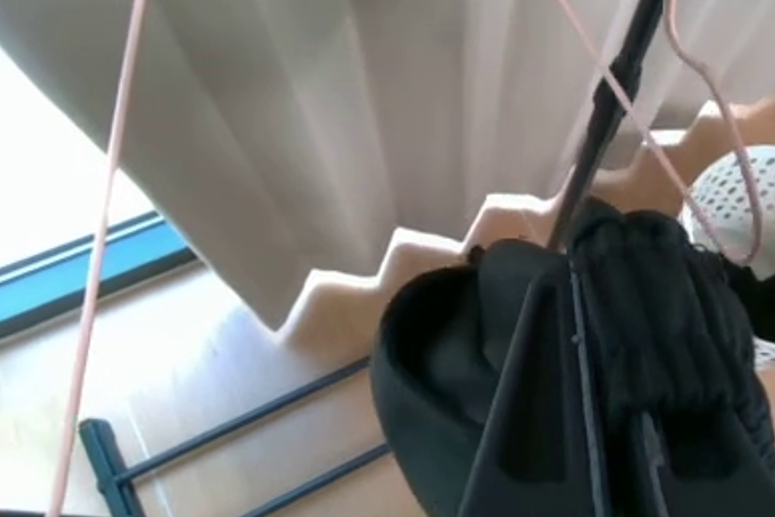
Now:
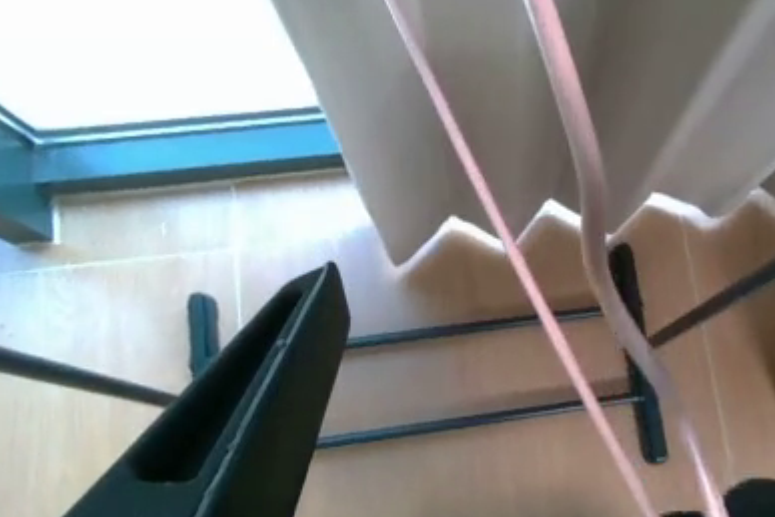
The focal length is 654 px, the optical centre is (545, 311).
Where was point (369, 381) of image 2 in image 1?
[283, 445]
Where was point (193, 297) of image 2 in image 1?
[82, 426]
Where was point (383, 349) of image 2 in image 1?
[287, 410]
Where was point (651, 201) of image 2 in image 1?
[489, 203]
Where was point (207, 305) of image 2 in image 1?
[100, 429]
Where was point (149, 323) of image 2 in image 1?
[44, 465]
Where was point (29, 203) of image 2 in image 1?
out of view
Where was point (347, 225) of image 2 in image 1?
[218, 312]
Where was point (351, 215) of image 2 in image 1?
[218, 300]
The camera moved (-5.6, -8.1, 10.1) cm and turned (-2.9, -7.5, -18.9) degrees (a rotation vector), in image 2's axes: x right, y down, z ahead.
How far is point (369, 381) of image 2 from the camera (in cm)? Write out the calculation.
Same point in image 1: (283, 445)
Lens distortion: small
Without the rotation = (283, 445) rotated by (2.9, 7.5, 18.9) degrees = (356, 333)
Parallax in y = 333 - 381 = -48 px
Pixels from centre = 333 - 311 = 22 px
Depth = (focal length * move down - pixels from centre * move ahead) / parallax = (654 * (-8.1) - 22 * 10.1) / (-48) = (-5297.4 - 222.2) / (-48) = -5519.6 / (-48) = 115.0 cm
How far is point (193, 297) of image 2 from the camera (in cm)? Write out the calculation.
Same point in image 1: (82, 426)
Lens distortion: small
Without the rotation = (82, 426) rotated by (2.9, 7.5, 18.9) degrees = (194, 255)
Parallax in y = 255 - 297 = -42 px
Pixels from centre = 255 - 311 = -56 px
Depth = (focal length * move down - pixels from centre * move ahead) / parallax = (654 * (-8.1) - (-56) * 10.1) / (-42) = (-5297.4 - (-565.6)) / (-42) = -4731.8 / (-42) = 112.7 cm
